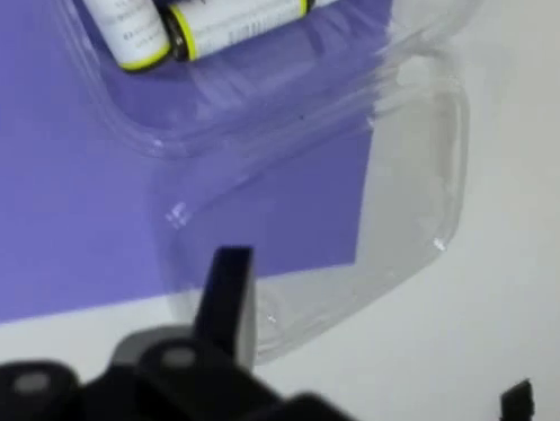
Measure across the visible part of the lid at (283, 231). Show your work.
Real span ≈ 18.5 cm
Edges: (167, 285), (465, 149)
Span in the image = sqrt((465 - 167)^2 + (285 - 149)^2) = 328 px
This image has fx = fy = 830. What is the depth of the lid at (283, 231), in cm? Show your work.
Depth = focal length * real span / span in the image = 830 * 18.5 / 328 = 46.8 cm
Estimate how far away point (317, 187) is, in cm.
43.1
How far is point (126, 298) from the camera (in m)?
0.401
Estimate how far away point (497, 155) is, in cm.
49.1
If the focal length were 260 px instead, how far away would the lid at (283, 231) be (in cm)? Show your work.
Depth = focal length * real span / span in the image = 260 * 18.5 / 328 = 14.7 cm
